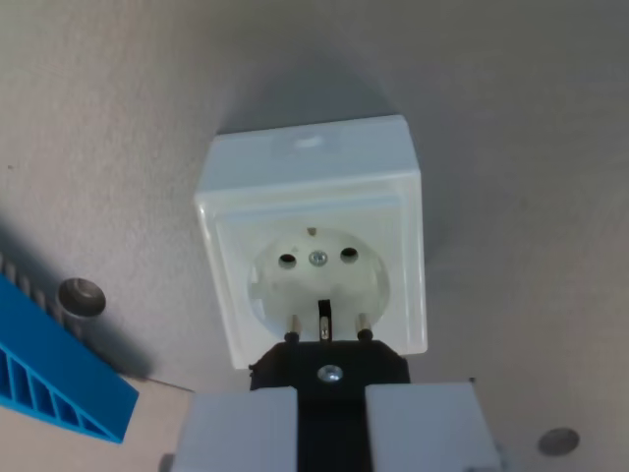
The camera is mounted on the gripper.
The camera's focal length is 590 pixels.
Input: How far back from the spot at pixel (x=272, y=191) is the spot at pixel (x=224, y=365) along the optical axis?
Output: 9.0 centimetres
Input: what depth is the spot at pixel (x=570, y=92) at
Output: 18.7 centimetres
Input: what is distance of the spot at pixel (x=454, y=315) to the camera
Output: 23.0 centimetres
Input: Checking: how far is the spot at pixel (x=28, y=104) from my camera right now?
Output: 19.3 centimetres
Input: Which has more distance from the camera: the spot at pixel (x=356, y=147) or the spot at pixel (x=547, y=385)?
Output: The spot at pixel (x=547, y=385)
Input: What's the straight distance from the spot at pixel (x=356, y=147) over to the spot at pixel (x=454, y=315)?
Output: 8.9 centimetres
